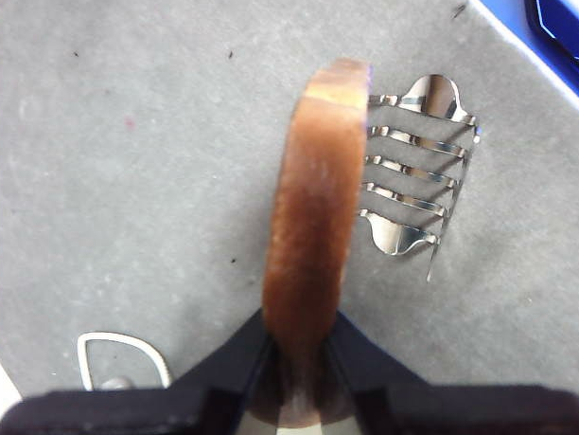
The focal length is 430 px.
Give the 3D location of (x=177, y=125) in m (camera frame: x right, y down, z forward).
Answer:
(-0.095, -0.078, 0.366)

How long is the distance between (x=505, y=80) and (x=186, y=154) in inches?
9.73

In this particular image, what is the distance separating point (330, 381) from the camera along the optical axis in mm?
91

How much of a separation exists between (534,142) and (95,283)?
1.480 ft

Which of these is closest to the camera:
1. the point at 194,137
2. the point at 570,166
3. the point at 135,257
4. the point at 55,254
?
the point at 570,166

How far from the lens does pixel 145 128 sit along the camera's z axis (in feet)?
1.27

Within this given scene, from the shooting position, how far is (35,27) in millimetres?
431

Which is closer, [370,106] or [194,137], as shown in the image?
[370,106]

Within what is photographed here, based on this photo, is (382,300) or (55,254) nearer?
(382,300)

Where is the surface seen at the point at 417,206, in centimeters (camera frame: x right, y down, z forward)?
(8.2, -0.7, 27.3)

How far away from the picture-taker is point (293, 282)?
0.293ft

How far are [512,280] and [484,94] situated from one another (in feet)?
0.36

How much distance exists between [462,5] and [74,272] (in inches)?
18.70

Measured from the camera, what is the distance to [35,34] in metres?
0.43

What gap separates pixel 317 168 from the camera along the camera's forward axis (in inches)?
3.22

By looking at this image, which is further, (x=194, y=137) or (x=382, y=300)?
(x=194, y=137)

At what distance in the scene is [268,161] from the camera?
0.33m

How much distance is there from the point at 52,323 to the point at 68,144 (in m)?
0.25

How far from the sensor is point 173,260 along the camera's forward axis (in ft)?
1.35

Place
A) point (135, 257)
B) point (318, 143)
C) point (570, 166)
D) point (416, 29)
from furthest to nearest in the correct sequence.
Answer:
point (135, 257) → point (416, 29) → point (570, 166) → point (318, 143)

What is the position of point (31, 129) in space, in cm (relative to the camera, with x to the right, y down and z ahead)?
(-28.2, -9.7, 47.9)

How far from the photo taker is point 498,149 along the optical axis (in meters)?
0.24

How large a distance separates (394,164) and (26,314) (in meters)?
0.56
